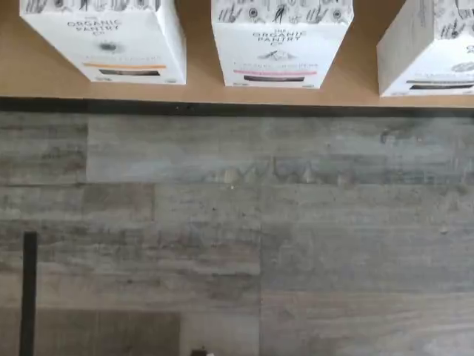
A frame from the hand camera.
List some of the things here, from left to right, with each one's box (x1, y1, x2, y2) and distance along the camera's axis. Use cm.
1. white cardboard box: [20, 0, 187, 85]; 44.0 cm
2. white cardboard box: [212, 0, 354, 88]; 42.3 cm
3. white cardboard box: [377, 0, 474, 96]; 40.1 cm

